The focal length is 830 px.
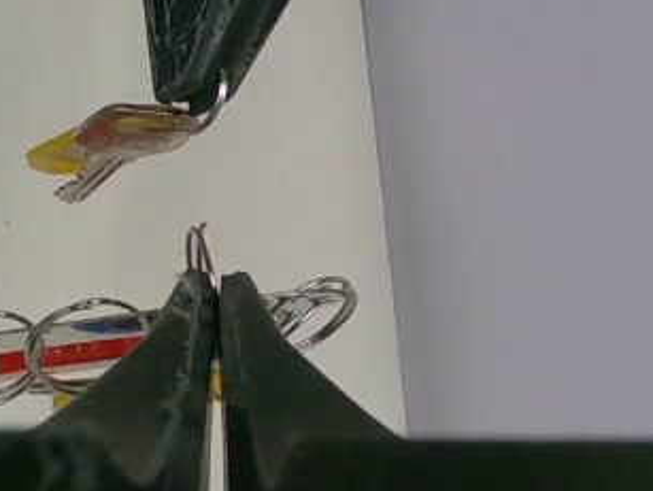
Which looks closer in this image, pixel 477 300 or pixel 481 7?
pixel 477 300

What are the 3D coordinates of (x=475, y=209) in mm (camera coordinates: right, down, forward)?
(140, -36, 814)

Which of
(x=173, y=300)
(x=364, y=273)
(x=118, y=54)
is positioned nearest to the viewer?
(x=173, y=300)

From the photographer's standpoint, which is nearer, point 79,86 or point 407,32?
point 79,86

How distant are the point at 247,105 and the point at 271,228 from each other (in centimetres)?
10.4

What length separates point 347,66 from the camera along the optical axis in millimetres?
864

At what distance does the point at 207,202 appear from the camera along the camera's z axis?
23.08 inches

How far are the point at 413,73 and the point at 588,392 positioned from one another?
376 mm

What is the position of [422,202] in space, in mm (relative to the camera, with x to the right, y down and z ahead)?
(94, -44, 844)

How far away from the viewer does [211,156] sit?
0.604 metres

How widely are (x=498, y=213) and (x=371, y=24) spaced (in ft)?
0.950

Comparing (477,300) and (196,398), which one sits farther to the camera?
(477,300)

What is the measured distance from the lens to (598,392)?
709 mm

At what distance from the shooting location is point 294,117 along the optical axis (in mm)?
732

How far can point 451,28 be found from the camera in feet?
2.916

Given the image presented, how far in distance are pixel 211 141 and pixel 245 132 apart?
52 millimetres

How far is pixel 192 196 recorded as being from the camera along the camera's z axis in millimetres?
573

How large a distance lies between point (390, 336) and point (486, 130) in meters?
0.226

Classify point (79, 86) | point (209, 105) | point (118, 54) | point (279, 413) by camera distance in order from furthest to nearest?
point (118, 54) → point (79, 86) → point (209, 105) → point (279, 413)

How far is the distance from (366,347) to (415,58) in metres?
0.342

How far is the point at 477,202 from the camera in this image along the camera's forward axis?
81.4 centimetres

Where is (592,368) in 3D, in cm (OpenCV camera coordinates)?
(21.6, 10.0, 71.6)

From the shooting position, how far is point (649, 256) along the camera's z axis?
71.9 centimetres
